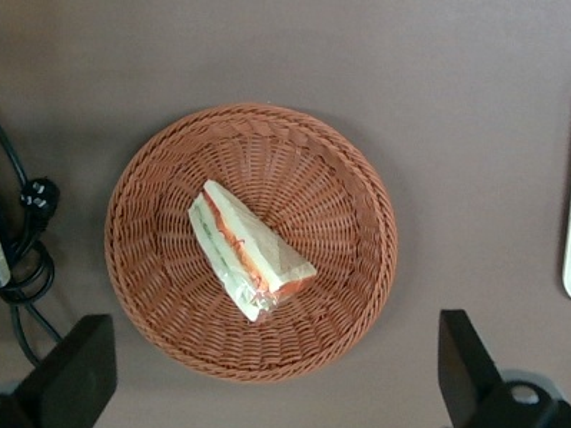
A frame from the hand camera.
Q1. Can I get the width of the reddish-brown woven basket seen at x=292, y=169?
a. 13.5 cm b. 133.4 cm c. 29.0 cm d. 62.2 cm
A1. c

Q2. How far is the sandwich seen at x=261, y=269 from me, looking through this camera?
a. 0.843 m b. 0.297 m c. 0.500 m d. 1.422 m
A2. c

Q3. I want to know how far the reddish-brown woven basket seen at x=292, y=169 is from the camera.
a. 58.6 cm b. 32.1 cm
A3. a

